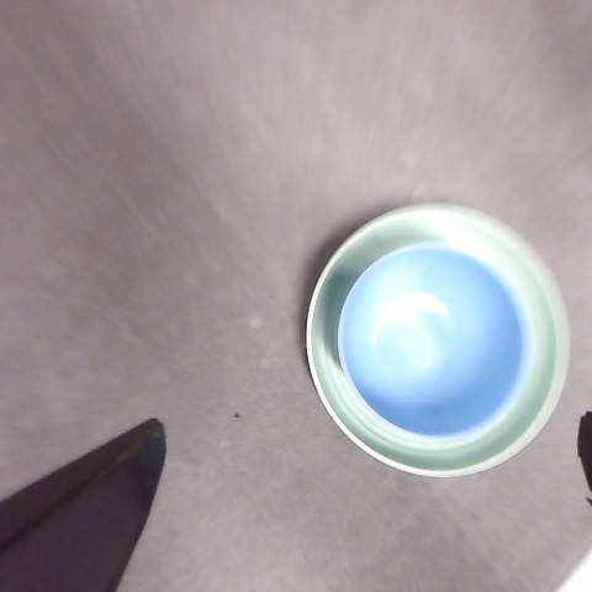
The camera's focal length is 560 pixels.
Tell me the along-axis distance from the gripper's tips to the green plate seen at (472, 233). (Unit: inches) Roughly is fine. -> About 13 in, forward only.
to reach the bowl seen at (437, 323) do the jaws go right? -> yes
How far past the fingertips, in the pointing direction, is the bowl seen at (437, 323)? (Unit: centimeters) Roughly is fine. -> 30 cm ahead.
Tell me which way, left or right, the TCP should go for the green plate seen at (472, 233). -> Right!
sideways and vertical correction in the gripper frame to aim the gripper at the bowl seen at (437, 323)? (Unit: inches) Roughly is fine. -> It's 2 in right and 4 in down.
